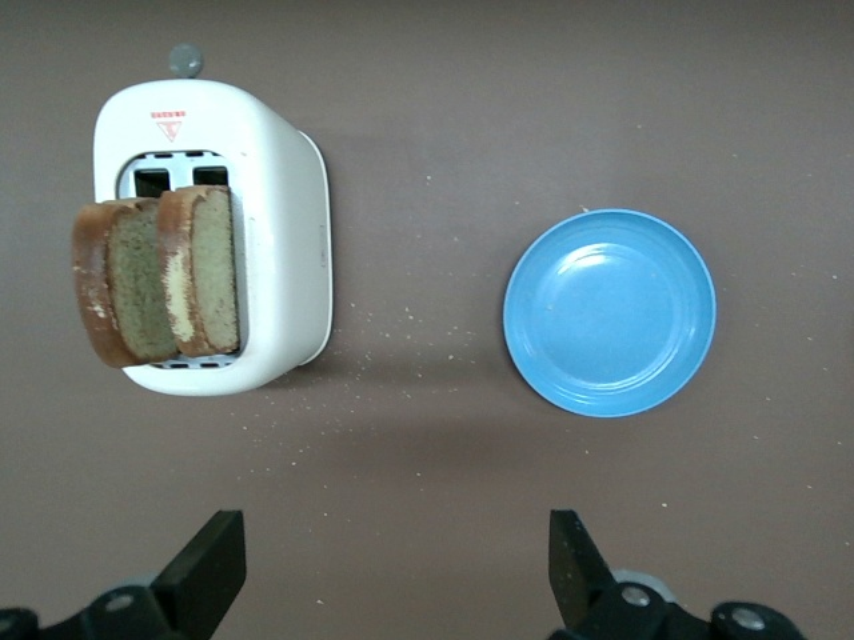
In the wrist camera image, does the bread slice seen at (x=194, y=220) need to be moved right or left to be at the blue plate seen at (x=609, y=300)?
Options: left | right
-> right
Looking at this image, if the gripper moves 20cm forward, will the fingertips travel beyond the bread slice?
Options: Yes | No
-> Yes
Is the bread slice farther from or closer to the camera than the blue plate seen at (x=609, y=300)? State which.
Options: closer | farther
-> closer
